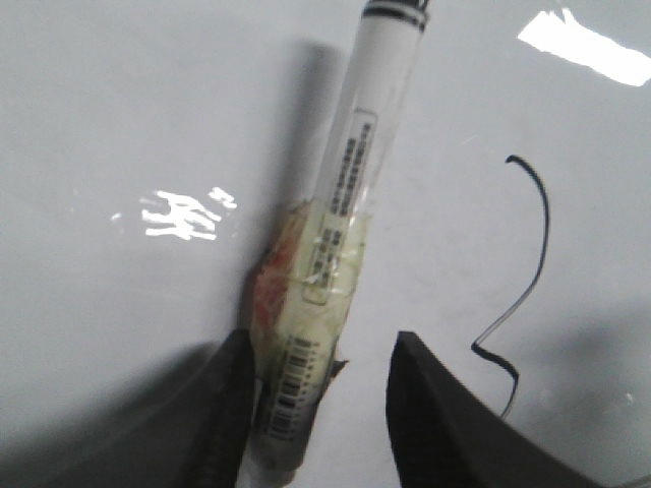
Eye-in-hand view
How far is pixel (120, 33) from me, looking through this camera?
4.0 inches
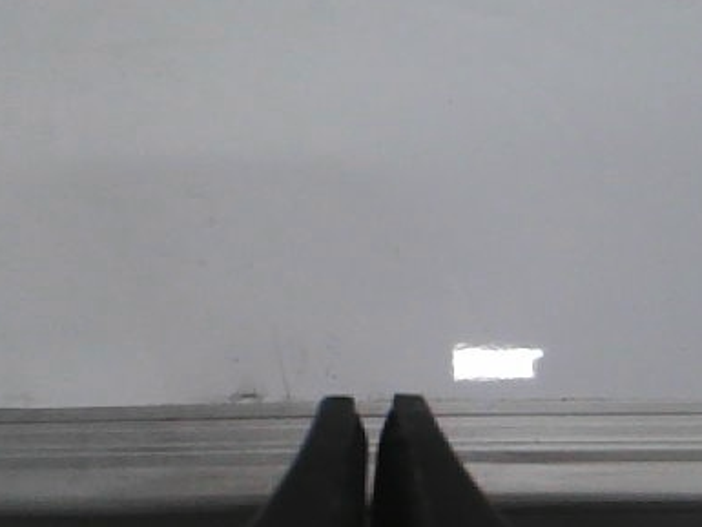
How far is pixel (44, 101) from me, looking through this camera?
7.3 inches
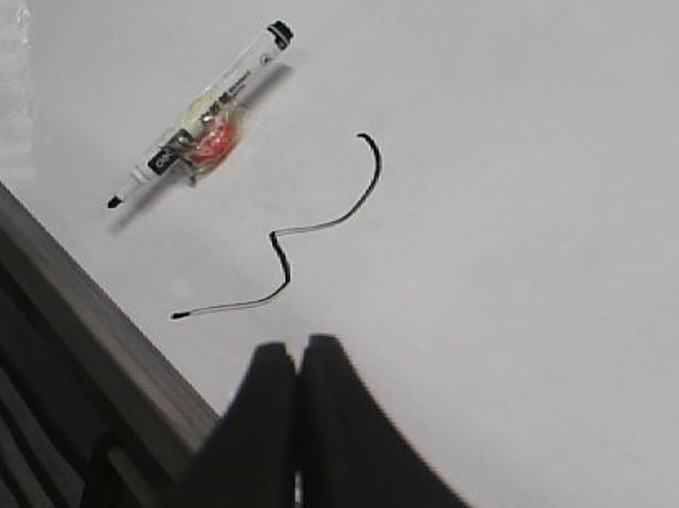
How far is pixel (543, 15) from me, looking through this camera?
15.4 inches
